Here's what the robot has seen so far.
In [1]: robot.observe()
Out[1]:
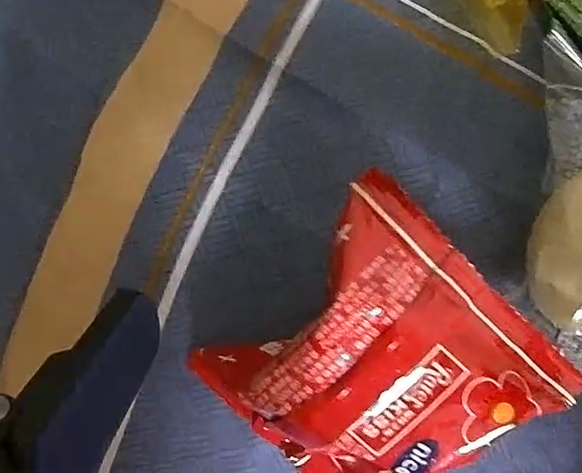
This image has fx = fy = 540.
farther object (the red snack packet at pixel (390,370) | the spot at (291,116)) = The spot at (291,116)
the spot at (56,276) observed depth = 16.2 centimeters
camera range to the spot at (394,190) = 12.0 centimeters
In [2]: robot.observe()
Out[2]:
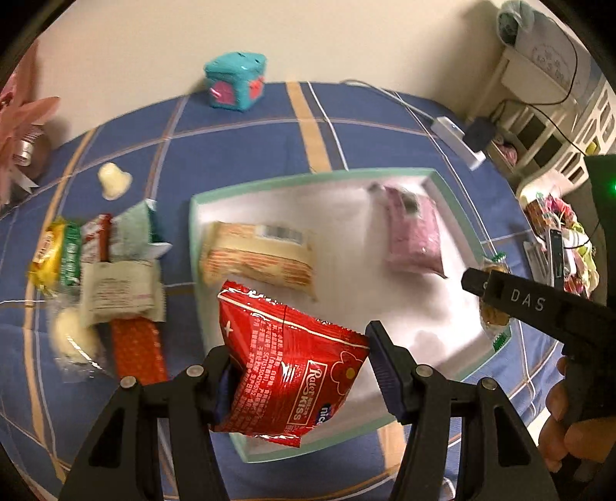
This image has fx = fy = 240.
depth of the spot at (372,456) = 15.4 centimeters
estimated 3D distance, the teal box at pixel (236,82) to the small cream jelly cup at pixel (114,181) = 21.6 centimeters
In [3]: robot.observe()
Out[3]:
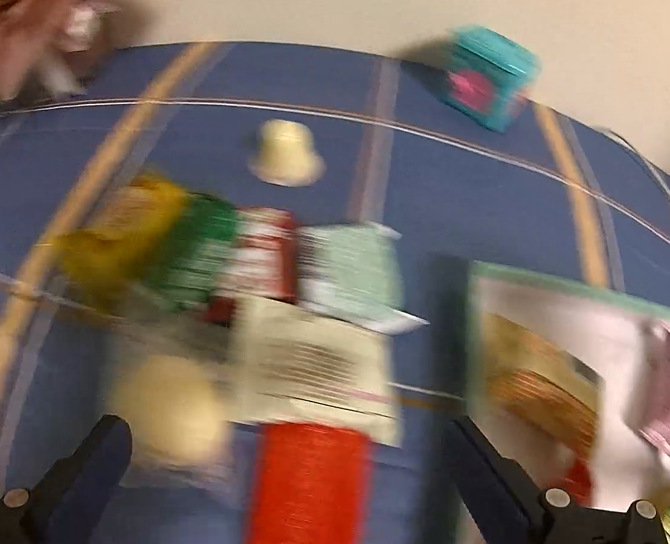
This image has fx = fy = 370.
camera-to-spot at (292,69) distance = 36.3 centimeters
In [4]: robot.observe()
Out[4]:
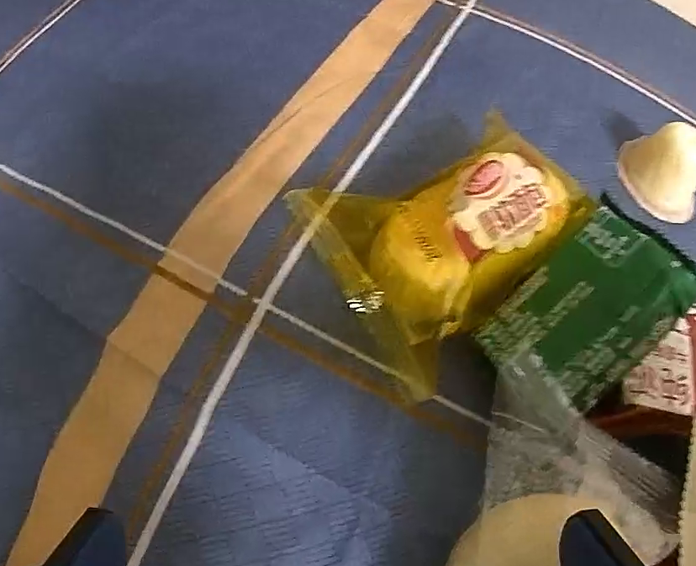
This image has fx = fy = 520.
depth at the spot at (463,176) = 15.6 centimeters
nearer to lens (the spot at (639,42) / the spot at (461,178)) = The spot at (461,178)
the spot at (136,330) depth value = 17.5 centimeters
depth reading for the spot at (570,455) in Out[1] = 15.1 centimeters
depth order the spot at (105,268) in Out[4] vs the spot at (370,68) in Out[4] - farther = The spot at (370,68) in Out[4]
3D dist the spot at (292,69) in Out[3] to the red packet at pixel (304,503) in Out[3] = 39.5 centimeters
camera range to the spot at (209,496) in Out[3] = 16.0 centimeters
